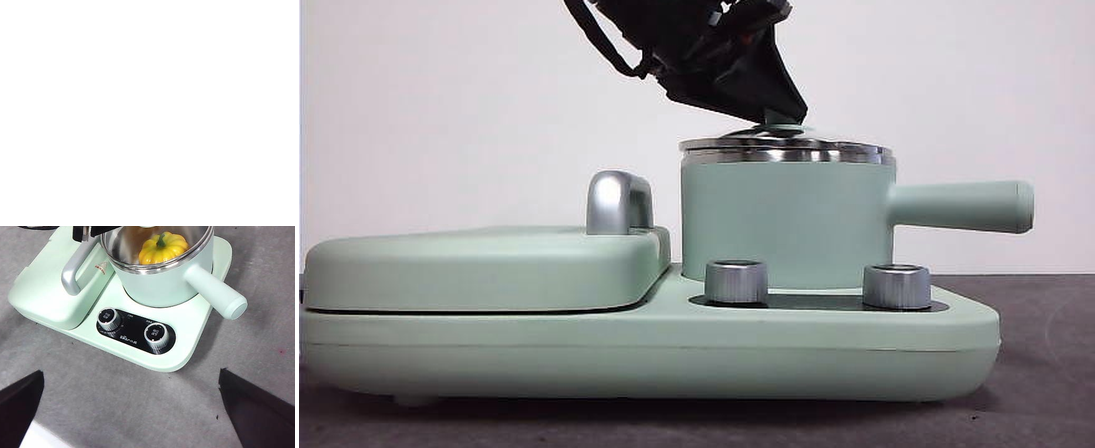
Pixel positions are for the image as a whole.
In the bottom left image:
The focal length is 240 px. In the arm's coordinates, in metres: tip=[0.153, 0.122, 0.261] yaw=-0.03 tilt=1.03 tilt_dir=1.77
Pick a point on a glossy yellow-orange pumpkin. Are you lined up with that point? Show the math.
Glossy yellow-orange pumpkin: pixel (163, 247)
Going straight down, the gripper lands at: (194, 446)
Offset right in the image ≈ 0.006 m, after correcting for the viewing angle (in raw pixels, the point is left of the landing spot)
Offset up in the image ≈ 0.251 m
Image right, in the arm's axes = (cos(yaw), sin(yaw)) = (cos(-0.03), sin(-0.03)) = (1.000, -0.030)
Image up, in the arm's axes = (-sin(yaw), cos(yaw)) = (0.030, 1.000)
Move = offset right * image right + offset up * image up = 0.006 * (1.000, -0.030) + 0.251 * (0.030, 1.000) = (0.014, 0.251) m
New position = tip + move = (0.153, 0.122) + (0.014, 0.251) = (0.167, 0.373) m
Distance to move = sqrt(0.014^2 + 0.251^2) = 0.251 m
Lined up (within 0.02 m)? 0.251 >= 0.02, so no
